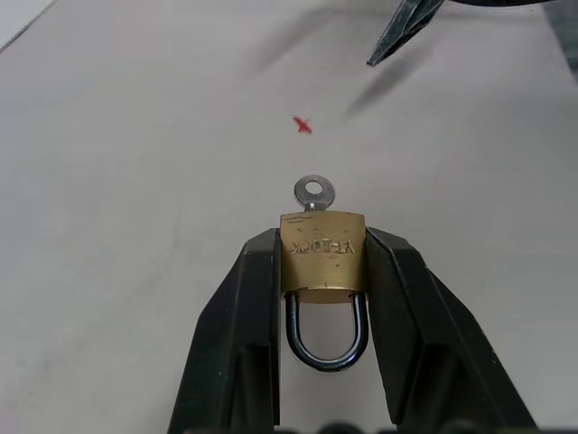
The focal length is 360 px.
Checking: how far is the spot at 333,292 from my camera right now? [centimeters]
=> roughly 8.6 cm
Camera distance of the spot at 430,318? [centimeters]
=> roughly 6.3 cm
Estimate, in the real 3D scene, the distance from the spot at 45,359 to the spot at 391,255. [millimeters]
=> roughly 126 mm
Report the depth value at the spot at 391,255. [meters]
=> roughly 0.077 m
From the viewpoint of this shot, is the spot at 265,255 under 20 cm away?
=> yes
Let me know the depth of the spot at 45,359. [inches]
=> roughly 4.9 in
